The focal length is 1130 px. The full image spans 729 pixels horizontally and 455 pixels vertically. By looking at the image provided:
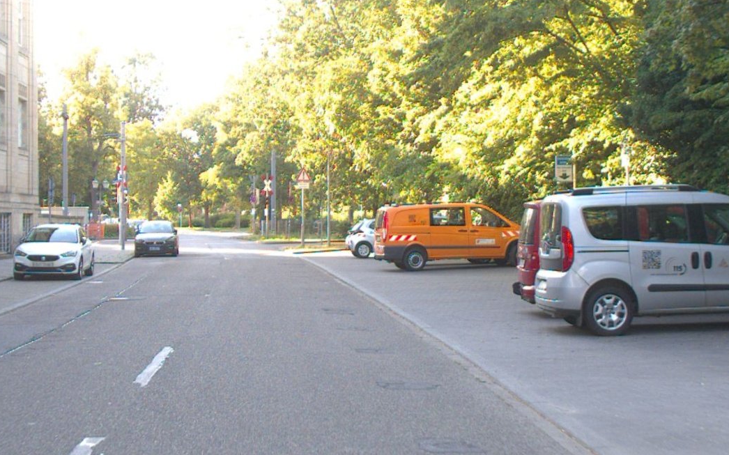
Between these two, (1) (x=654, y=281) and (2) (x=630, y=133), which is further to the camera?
(2) (x=630, y=133)

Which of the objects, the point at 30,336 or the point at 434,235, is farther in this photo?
the point at 434,235

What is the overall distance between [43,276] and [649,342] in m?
20.3

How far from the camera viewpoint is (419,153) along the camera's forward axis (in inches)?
1695

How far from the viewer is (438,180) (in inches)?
1701

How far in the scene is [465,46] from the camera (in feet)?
89.0

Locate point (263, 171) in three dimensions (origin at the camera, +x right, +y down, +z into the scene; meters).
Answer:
(-6.68, -3.58, 74.38)

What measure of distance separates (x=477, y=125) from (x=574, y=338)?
2217 cm

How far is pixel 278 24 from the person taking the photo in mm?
56299

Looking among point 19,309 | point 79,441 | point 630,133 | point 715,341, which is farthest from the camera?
point 630,133

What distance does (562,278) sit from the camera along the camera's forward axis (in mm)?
15098

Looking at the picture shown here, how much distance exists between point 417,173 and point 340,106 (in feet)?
32.5

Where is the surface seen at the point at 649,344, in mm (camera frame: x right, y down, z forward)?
(3392, 1326, 13612)

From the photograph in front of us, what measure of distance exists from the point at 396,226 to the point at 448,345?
19.9 meters

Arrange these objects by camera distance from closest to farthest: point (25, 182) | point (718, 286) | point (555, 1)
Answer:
1. point (718, 286)
2. point (555, 1)
3. point (25, 182)

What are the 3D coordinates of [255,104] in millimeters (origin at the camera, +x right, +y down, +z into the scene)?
(-5938, -6353, 61036)

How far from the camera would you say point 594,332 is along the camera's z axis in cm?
1511

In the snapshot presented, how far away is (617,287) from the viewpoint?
49.4ft

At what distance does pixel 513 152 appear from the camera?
37.0m

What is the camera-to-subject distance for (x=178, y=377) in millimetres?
10897

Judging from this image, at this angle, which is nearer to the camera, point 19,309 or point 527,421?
point 527,421

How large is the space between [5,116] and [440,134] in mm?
15612

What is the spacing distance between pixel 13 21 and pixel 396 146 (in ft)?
48.6
